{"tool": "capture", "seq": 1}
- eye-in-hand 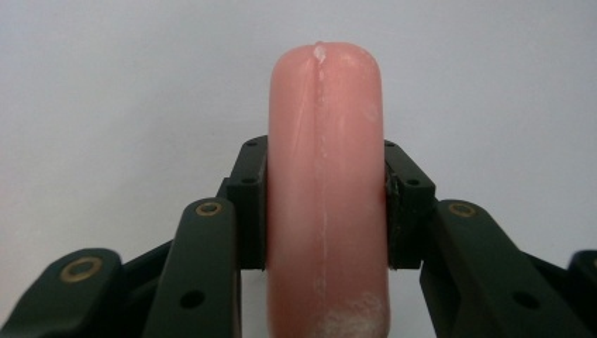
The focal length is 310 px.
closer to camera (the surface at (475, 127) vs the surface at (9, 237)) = the surface at (9, 237)
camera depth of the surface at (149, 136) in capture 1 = 151 millimetres
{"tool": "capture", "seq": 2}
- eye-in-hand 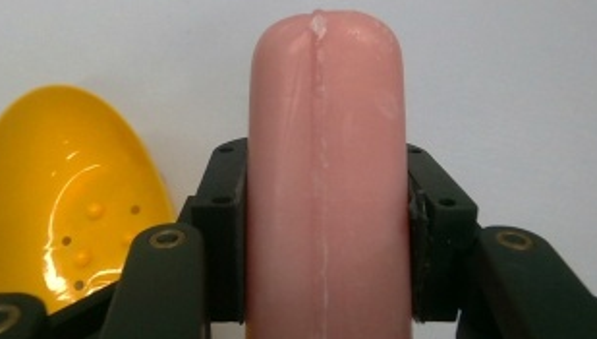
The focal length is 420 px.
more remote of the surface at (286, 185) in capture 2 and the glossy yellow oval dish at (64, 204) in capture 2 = the glossy yellow oval dish at (64, 204) in capture 2
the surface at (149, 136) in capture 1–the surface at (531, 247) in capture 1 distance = 202 millimetres
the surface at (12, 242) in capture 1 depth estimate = 136 millimetres
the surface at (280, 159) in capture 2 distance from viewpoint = 79 millimetres
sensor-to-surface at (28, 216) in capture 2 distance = 167 millimetres
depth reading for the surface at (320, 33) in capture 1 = 169 millimetres
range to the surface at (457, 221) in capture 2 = 77 millimetres
